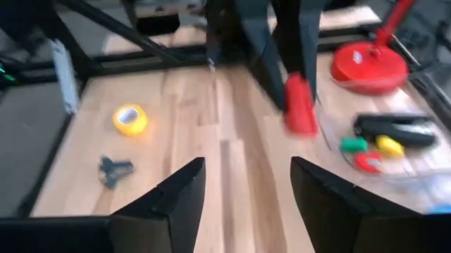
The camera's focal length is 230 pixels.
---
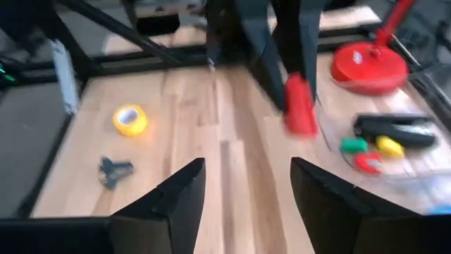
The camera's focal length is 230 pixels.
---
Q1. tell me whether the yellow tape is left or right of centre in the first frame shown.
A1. Left

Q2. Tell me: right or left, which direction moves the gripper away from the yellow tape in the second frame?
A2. Right

